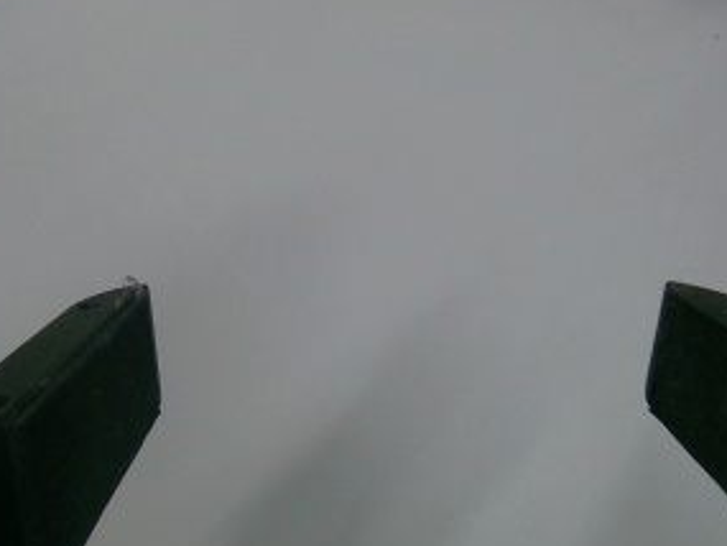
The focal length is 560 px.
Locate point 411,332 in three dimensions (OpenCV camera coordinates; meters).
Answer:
(0.015, 0.019, 0.177)

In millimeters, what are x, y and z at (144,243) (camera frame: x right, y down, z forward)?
(-79, -11, 196)

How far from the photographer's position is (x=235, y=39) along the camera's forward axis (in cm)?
27.9

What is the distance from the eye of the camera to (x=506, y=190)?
0.218 m

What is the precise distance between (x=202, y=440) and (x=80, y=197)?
4.49 inches

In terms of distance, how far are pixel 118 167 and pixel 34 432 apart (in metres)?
0.182

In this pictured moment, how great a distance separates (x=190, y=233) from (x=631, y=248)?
0.521ft

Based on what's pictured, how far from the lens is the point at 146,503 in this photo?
0.143 meters

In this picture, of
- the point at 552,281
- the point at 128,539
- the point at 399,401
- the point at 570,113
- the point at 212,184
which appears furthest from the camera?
the point at 570,113

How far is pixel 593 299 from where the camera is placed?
187 mm

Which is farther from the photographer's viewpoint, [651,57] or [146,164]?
[651,57]

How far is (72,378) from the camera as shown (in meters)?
0.068

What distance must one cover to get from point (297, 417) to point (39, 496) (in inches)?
3.95

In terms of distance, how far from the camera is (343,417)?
0.159m

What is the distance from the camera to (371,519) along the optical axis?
0.468ft

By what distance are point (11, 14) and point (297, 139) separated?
19.1 cm

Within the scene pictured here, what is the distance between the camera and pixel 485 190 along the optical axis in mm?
218

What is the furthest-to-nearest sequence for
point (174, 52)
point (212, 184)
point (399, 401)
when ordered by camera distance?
point (174, 52), point (212, 184), point (399, 401)

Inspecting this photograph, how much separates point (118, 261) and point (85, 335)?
0.418ft

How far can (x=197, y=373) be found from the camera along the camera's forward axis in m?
0.166

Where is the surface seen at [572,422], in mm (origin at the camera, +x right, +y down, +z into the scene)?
(60, 43, 160)

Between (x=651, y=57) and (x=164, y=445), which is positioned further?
(x=651, y=57)

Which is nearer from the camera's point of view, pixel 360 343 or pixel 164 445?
pixel 164 445
